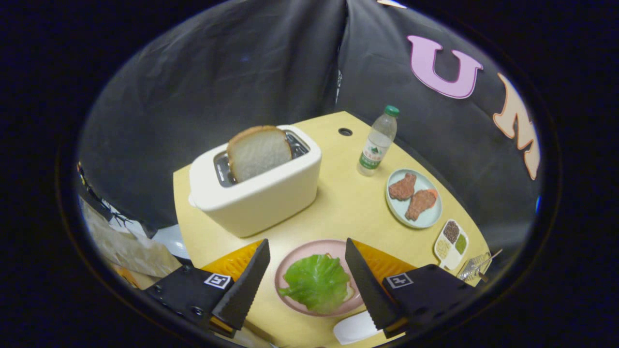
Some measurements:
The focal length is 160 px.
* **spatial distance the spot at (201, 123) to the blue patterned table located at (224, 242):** blue patterned table not visible
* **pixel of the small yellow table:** (347, 203)
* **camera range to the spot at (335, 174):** 44.3 centimeters
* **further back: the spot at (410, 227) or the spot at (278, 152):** the spot at (410, 227)
